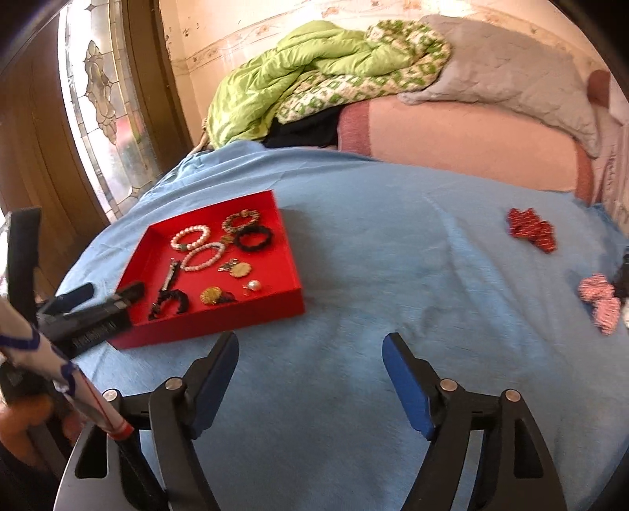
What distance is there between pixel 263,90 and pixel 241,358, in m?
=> About 0.735 m.
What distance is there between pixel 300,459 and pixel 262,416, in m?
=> About 0.045 m.
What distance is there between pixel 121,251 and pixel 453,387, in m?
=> About 0.535 m.
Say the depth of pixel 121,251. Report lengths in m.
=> About 0.375 m.
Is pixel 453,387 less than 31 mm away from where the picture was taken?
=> No.
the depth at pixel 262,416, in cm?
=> About 15.5 cm.
